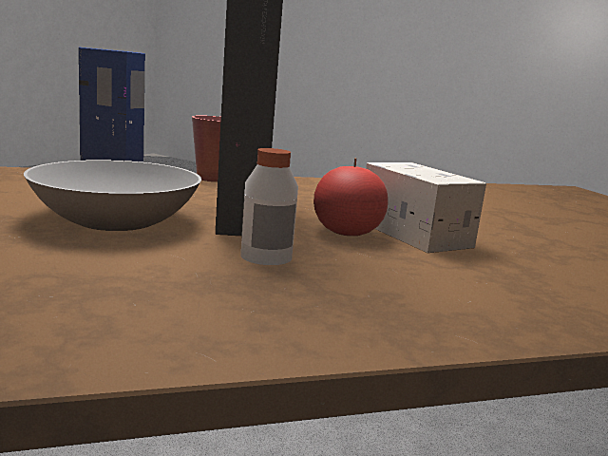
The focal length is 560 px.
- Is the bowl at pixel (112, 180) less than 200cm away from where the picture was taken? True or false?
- True.
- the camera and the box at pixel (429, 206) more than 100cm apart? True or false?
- False.
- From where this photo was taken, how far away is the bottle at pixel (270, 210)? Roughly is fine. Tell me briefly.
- Looking through the camera, the bottle at pixel (270, 210) is about 50cm away.
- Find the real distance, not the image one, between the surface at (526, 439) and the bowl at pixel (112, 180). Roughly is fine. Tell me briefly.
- The Euclidean distance from the surface at (526, 439) to the bowl at pixel (112, 180) measures 126cm.
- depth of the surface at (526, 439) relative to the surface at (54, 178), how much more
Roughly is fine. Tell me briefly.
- Compared with the surface at (54, 178), the surface at (526, 439) is farther from the lens by 82cm.
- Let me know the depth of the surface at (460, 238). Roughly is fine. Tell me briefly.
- The surface at (460, 238) sits 61cm from the camera.
